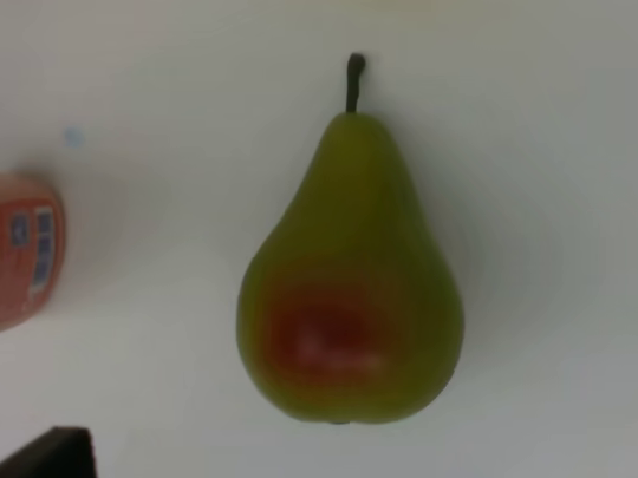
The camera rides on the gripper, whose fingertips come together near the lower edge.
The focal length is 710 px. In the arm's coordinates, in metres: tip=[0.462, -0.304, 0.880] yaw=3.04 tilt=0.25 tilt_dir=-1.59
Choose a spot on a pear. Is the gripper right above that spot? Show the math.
Pear: pixel (349, 289)
Spot straight below the gripper: (382, 349)
Gap right in the picture ≈ -0.009 m
Gap up in the picture ≈ 0.016 m
Picture right, in the arm's axes = (cos(yaw), sin(yaw)) = (cos(3.04), sin(3.04)) = (-0.995, 0.101)
Picture up, in the arm's axes = (-sin(yaw), cos(yaw)) = (-0.101, -0.995)
Move = gap right · picture right + gap up · picture up = -0.009 · (-0.995, 0.101) + 0.016 · (-0.101, -0.995) = (0.007, -0.017) m
New position = tip + move = (0.462, -0.304) + (0.007, -0.017) = (0.469, -0.321) m
Length of the move = √(0.007² + (-0.017)²) = 0.018 m
Lined up (within 0.02 m)? 0.018 < 0.02, so yes
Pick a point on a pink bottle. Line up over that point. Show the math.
Pink bottle: pixel (19, 253)
Spot straight below the gripper: (382, 349)
Gap right in the picture ≈ -0.120 m
Gap up in the picture ≈ 0.024 m
Picture right, in the arm's axes = (cos(yaw), sin(yaw)) = (cos(3.04), sin(3.04)) = (-0.995, 0.101)
Picture up, in the arm's axes = (-sin(yaw), cos(yaw)) = (-0.101, -0.995)
Move = gap right · picture right + gap up · picture up = -0.120 · (-0.995, 0.101) + 0.024 · (-0.101, -0.995) = (0.117, -0.036) m
New position = tip + move = (0.462, -0.304) + (0.117, -0.036) = (0.579, -0.340) m
Length of the move = √(0.117² + (-0.036)²) = 0.122 m
Already lined up (within 0.02 m)? 0.122 ≥ 0.02, so no
